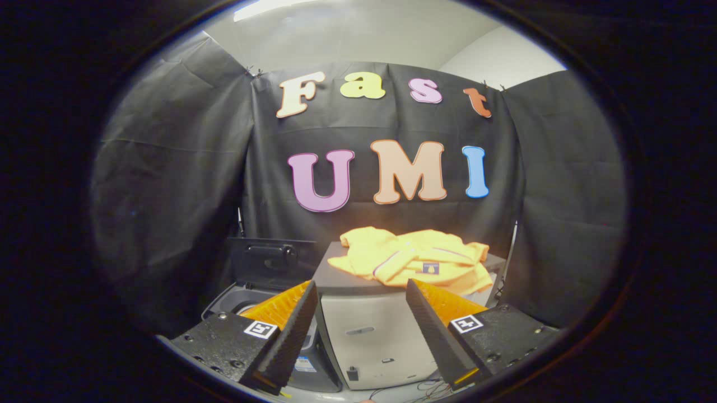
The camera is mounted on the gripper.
In this image, the depth of the washing machine located at column 246, row 299 is roughly 490 mm.
Along the camera's viewing axis, the grey cabinet located at column 375, row 330 is 268 mm out.
The distance between the camera and pixel column 258, row 259 comes out to 524 mm.
Taking pixel column 275, row 246 as the reference, pixel column 468, row 102 is farther away by 211 mm.
Pixel column 424, row 107 appears at a camera distance of 731 mm.
Out of pixel column 337, row 261 and pixel column 450, row 266, the one further from the camera is pixel column 337, row 261.
From the grey cabinet located at column 375, row 330 to the washing machine located at column 246, row 299 it is 519 mm.
